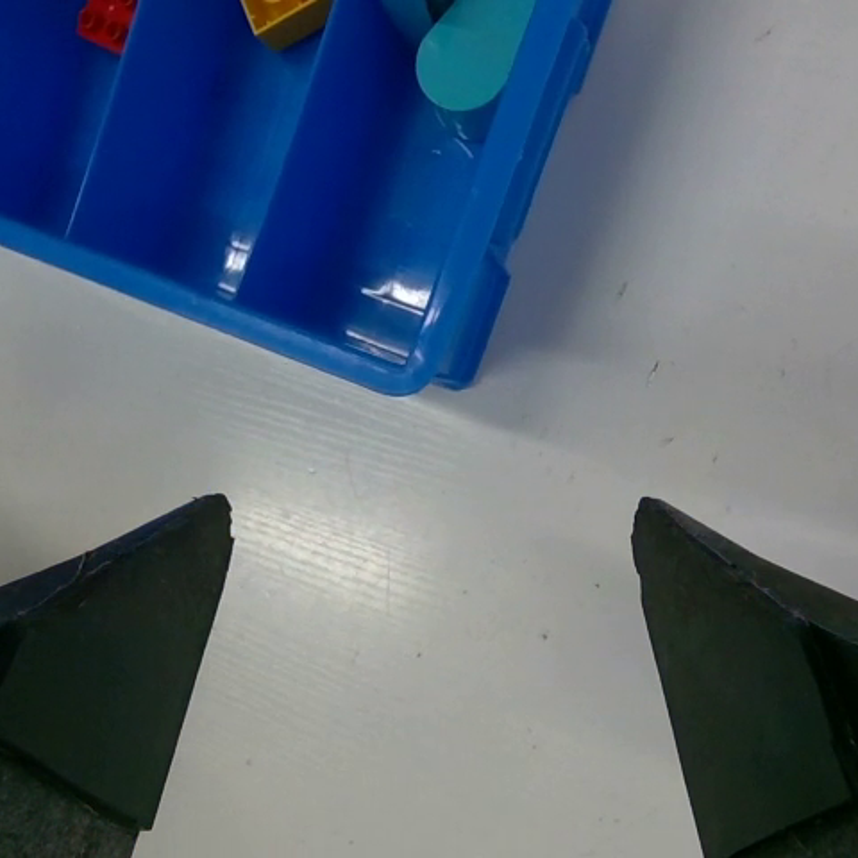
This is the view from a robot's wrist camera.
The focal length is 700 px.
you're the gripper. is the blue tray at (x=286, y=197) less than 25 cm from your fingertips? Yes.
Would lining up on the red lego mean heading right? No.
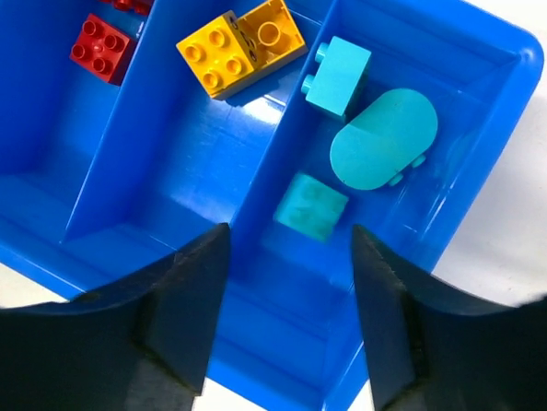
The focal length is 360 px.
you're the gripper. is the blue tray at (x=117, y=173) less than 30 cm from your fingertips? Yes.
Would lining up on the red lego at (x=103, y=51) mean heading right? No.
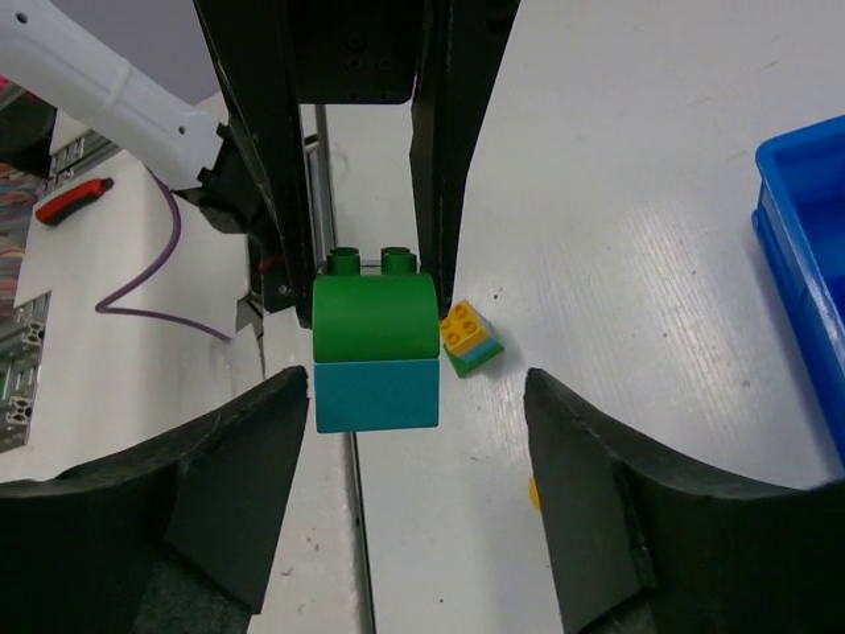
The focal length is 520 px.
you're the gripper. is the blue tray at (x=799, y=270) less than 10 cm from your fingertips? No.
